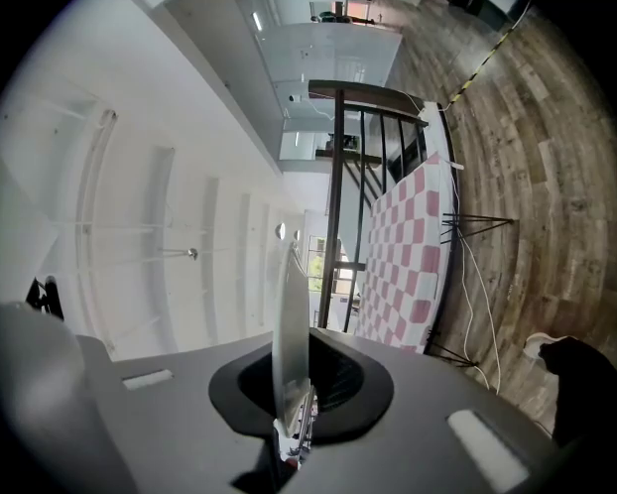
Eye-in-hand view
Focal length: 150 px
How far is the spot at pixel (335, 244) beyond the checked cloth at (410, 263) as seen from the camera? The front-to-back separation from the checked cloth at (410, 263) back to the spot at pixel (335, 244) is 2.0 feet.
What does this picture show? A sideways, wide-angle view past a grey gripper of a room with a wooden floor, a white ceiling and a bed with a dark barred frame and a pink and white checked cover.
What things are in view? Gripper, checked fabric, dark barred frame, white cables, wooden floor, ceiling
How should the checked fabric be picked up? Pinch it gently by an edge and lift slowly so it doesn't snag on the nearby bars.
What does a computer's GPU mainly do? Processes graphics and parallel calculations
